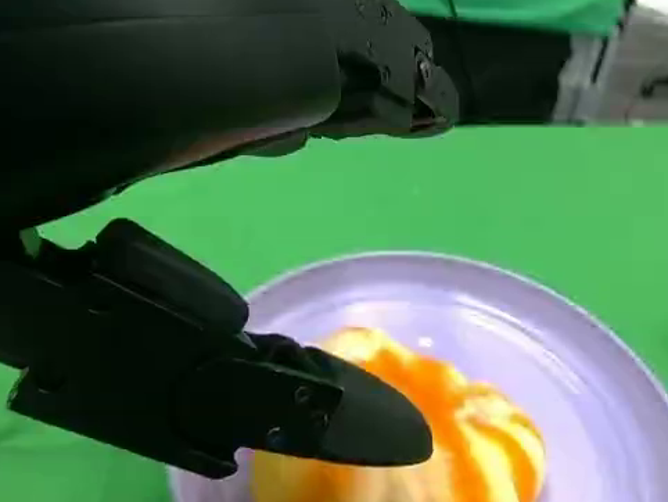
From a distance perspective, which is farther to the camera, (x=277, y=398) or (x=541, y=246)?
(x=541, y=246)

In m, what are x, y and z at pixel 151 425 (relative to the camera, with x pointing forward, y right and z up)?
(0.094, -0.031, -0.030)

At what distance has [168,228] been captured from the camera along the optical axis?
353 mm

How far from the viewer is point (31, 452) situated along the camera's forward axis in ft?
0.70

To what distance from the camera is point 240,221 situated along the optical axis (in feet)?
1.19

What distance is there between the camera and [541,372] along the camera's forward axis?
245mm

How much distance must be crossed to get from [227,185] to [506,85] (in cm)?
56.8

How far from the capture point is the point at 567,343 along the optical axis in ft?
0.82

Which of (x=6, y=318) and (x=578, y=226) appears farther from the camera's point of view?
(x=578, y=226)

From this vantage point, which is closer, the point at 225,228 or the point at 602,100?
the point at 225,228

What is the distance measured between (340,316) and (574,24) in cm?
68.9

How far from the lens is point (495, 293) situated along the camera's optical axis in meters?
0.27

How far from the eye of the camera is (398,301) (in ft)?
0.90

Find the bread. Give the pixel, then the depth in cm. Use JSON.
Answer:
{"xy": [413, 487], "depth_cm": 15.9}

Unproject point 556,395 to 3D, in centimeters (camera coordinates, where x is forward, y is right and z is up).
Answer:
(23.6, 9.8, -6.4)

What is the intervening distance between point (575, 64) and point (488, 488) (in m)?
0.80

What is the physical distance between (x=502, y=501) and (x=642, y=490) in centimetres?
6.9

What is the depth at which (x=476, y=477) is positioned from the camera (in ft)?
0.54

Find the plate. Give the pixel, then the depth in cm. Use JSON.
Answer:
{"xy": [621, 443], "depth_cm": 21.2}
